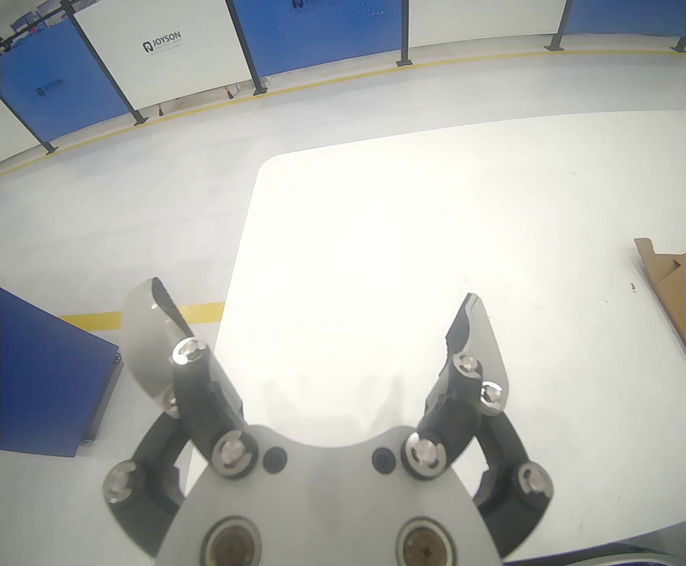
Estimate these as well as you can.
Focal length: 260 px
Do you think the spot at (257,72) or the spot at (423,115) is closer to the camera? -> spot at (423,115)
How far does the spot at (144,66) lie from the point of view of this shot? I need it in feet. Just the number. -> 7.7
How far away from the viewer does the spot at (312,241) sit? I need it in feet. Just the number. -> 1.2
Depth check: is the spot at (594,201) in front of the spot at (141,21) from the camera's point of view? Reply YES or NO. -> YES
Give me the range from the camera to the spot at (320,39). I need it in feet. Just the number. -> 7.3
